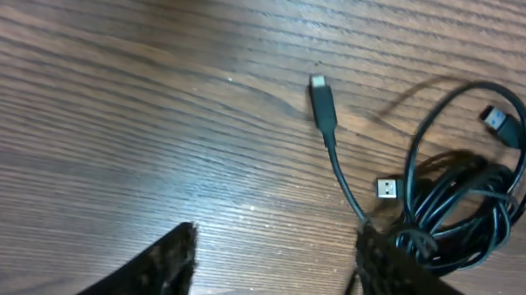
Reaching the black plug at (320, 90) means the fingers travel 1 in right, 1 in up and 3 in forward.
